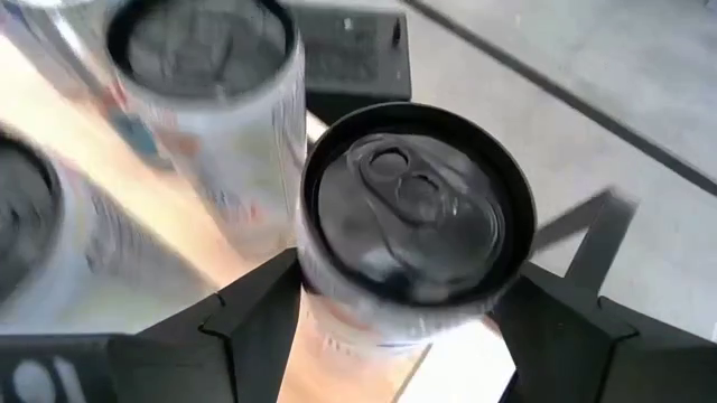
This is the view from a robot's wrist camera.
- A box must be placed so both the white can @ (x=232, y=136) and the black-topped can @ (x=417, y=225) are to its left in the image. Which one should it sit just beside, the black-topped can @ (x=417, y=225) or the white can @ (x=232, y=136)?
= the black-topped can
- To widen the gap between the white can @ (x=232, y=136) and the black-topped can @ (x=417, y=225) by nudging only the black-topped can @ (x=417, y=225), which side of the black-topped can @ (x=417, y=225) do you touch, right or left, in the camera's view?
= left
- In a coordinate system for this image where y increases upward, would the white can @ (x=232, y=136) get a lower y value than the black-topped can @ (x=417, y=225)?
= no
